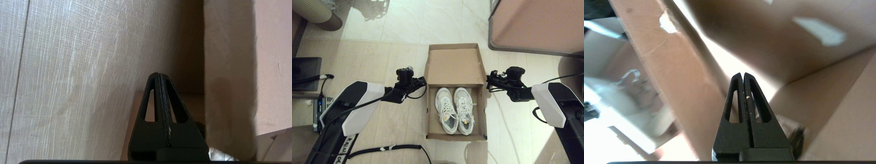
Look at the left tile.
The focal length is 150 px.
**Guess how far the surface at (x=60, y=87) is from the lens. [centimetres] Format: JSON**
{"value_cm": 20.2}

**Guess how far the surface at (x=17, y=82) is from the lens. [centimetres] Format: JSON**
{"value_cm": 17.8}

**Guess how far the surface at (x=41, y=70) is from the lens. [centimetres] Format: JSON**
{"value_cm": 18.9}

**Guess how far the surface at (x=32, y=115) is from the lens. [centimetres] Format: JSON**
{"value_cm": 19.4}

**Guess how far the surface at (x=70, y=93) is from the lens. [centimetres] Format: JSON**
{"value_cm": 20.9}

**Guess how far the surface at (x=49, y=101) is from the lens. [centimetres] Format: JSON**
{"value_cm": 20.0}

